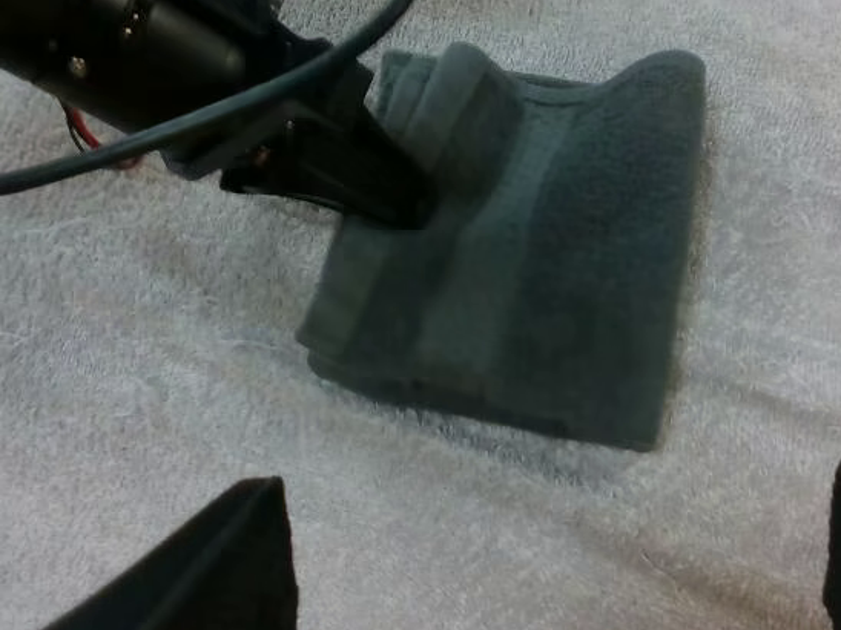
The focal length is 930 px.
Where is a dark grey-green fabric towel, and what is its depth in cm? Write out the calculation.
Location: (519, 311)
Edges: (473, 416), (529, 75)
Span in the image = sqrt((529 - 473)^2 + (416 - 75)^2) = 346 px
Real span: about 14.9 cm
Depth = focal length * real span / span in the image = 930 * 14.9 / 346 = 40.0 cm
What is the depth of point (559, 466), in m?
0.356
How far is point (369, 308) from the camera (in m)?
0.376
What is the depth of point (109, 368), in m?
0.395
